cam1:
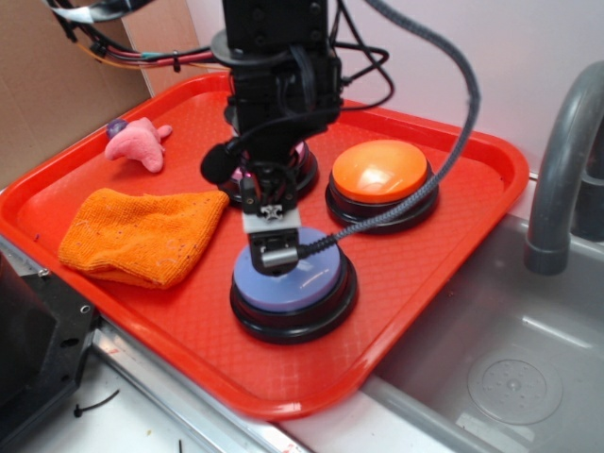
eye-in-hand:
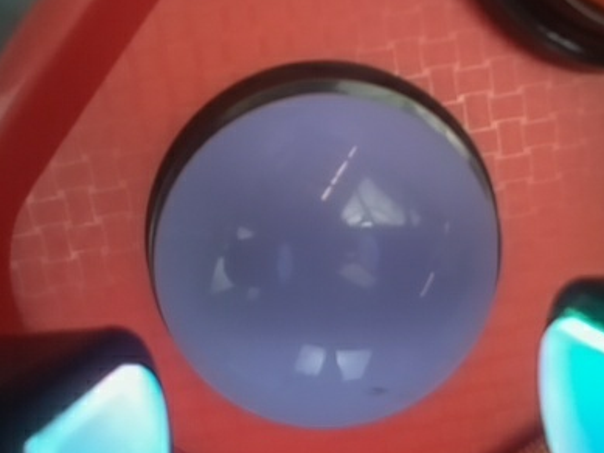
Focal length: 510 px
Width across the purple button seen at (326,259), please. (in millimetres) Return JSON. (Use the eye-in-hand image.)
{"value_mm": 70}
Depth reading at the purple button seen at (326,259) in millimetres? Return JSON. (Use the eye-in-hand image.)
{"value_mm": 100}
